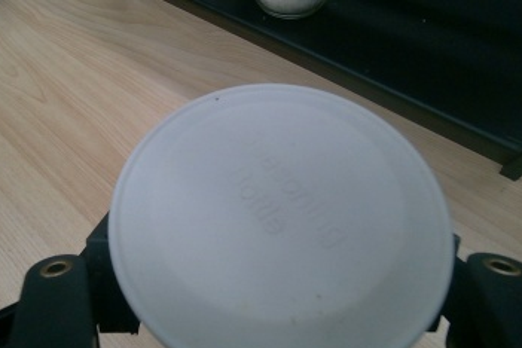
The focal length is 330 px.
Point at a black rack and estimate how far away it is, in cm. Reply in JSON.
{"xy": [430, 67], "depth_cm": 24.2}
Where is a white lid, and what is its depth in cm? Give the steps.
Pixel: (280, 223)
Edges: (109, 220), (449, 220)
Span in the image = 449 - 109 = 340 px
Actual span ≈ 7.4 cm
Depth = focal length × actual span / span in the image = 330 × 7.4 / 340 = 7.2 cm
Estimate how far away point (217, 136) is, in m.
0.082
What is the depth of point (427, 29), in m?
0.267
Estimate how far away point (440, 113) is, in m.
0.215
